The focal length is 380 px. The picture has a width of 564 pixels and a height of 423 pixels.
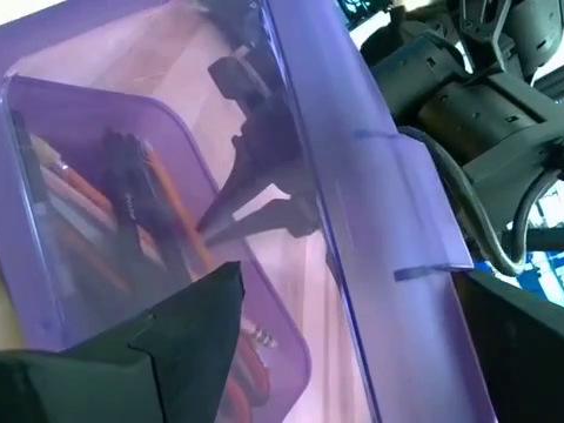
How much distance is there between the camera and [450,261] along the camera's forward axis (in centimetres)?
9.1

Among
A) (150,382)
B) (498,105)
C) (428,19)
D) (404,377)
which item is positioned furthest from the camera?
(428,19)

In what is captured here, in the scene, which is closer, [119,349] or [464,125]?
[119,349]

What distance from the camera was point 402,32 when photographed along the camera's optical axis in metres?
0.236

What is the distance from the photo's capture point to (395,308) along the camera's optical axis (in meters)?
0.086

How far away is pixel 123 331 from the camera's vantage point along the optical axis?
0.069 metres

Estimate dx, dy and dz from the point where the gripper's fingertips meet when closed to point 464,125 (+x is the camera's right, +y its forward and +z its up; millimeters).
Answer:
(66, 63, 61)

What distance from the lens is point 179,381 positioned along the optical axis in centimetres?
7.0

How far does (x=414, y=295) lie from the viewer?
86 mm

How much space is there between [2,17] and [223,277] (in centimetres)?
25.4

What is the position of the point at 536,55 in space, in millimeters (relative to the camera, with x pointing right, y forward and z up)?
(154, 217, 95)

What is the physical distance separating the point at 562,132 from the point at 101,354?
0.644 ft

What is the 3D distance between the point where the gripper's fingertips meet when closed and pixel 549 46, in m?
0.219

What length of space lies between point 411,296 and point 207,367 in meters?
0.048

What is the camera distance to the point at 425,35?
22.0cm

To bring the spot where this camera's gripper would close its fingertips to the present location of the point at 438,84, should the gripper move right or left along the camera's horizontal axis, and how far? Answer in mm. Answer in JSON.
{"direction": "right", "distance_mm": 60}

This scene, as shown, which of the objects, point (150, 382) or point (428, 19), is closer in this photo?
point (150, 382)

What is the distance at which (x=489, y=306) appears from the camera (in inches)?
3.28

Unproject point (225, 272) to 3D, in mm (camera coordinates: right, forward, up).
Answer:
(-15, 101, -16)

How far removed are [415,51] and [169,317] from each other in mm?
198

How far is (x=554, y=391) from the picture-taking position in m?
0.065

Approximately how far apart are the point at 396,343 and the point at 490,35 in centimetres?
17.9

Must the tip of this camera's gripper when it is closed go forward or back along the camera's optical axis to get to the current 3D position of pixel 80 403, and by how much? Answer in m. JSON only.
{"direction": "back", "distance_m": 0.062}

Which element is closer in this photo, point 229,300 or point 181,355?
point 181,355

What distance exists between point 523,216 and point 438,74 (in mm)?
85

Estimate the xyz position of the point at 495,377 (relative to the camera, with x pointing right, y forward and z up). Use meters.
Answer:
(0.049, 0.082, -0.038)

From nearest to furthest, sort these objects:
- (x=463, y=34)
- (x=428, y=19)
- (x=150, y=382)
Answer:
(x=150, y=382) → (x=463, y=34) → (x=428, y=19)
